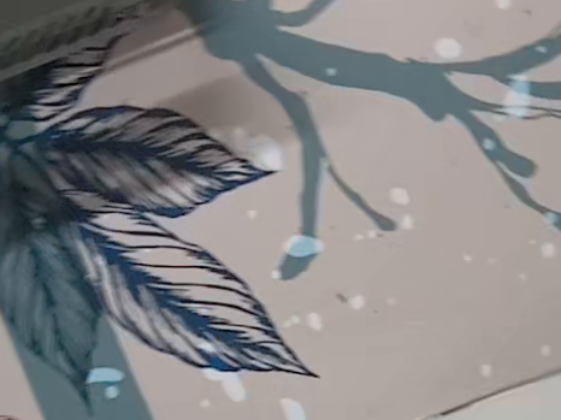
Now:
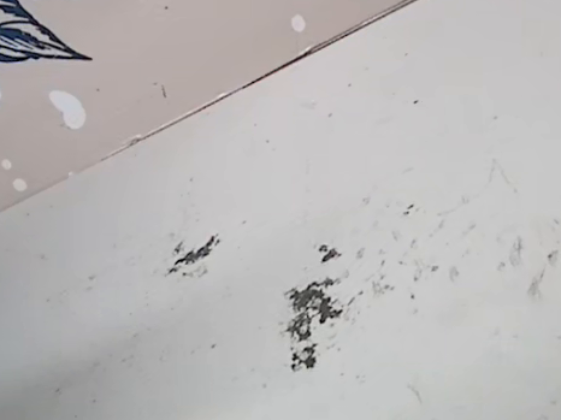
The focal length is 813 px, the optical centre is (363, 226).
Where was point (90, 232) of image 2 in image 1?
out of view
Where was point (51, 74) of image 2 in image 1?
[286, 384]
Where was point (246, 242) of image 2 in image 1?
out of view
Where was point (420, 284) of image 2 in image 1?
out of view
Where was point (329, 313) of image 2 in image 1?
out of view
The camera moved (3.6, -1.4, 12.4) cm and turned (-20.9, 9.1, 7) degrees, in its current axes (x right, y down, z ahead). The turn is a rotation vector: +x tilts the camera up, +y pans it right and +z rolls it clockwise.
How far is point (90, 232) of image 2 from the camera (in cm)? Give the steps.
Match in image 1: out of view, so can't triangulate
Depth ≈ 46.1 cm
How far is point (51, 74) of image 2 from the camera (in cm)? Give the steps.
Match in image 1: (286, 384)
Lens distortion: small, but non-square pixels can throw off triangulation
Depth ≈ 53.5 cm
